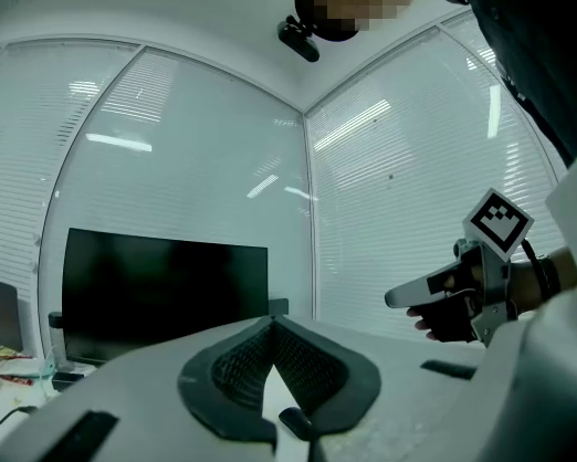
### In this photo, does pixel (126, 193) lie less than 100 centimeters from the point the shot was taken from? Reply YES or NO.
YES.

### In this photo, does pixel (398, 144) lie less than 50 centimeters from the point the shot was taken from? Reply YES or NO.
NO.

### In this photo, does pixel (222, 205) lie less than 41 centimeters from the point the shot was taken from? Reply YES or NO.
NO.

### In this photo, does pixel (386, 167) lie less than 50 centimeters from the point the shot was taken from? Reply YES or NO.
NO.

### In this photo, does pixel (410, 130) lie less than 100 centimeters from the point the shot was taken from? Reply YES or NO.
YES.

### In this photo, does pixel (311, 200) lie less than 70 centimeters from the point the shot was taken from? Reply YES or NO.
NO.

